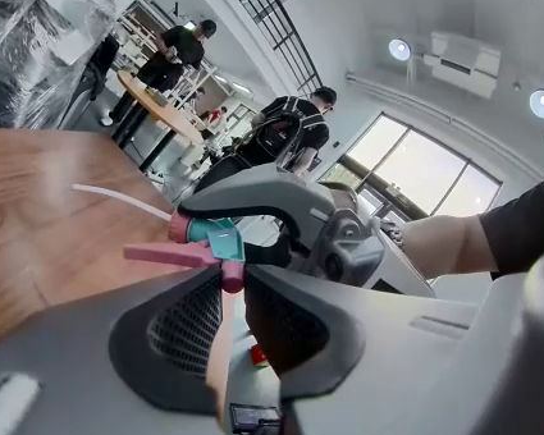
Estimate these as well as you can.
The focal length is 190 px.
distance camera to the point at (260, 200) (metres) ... 0.13
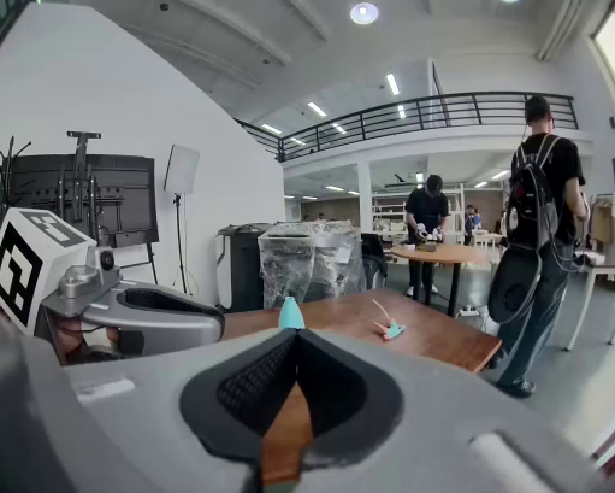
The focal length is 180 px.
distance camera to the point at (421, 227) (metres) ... 1.99
